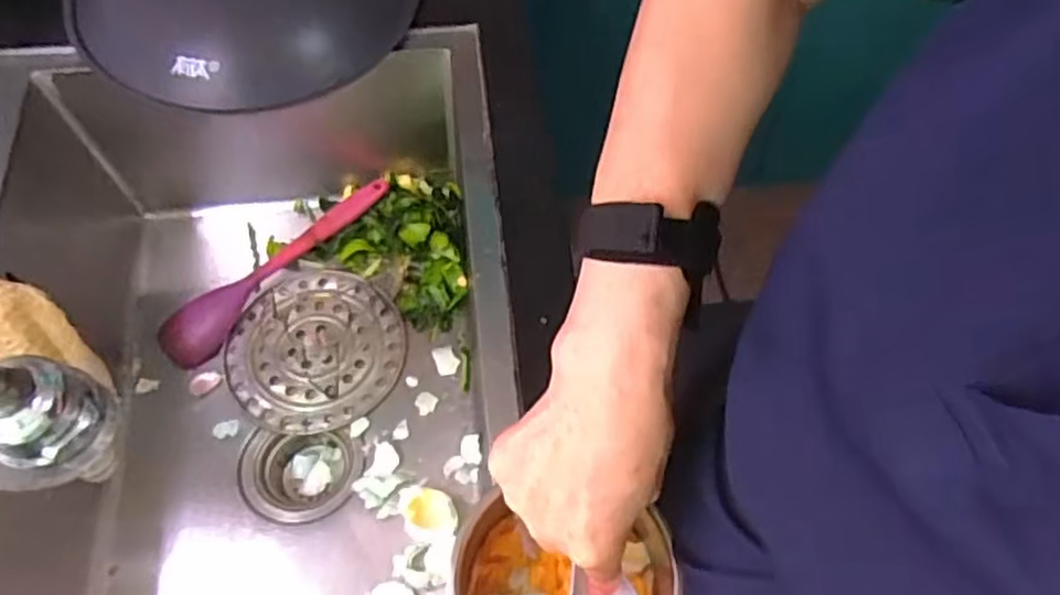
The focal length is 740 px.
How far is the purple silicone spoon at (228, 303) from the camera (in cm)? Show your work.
Edge pixels: (166, 356), (388, 184)
True size parallel to the image plane ≈ 28.3 cm
Size in the image = √((388 - 166)² + (356 - 184)²) = 281 px
Distance from the camera = focal length × true size / size in the image = 740 × 28.3 / 281 = 74.5 cm
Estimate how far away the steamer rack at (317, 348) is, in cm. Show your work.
Edge pixels: (225, 349), (407, 348)
True size parallel to the image plane ≈ 17.8 cm
Size in the image = √((407 - 225)² + (349 - 348)²) = 182 px
Distance from the camera = focal length × true size / size in the image = 740 × 17.8 / 182 = 72.4 cm
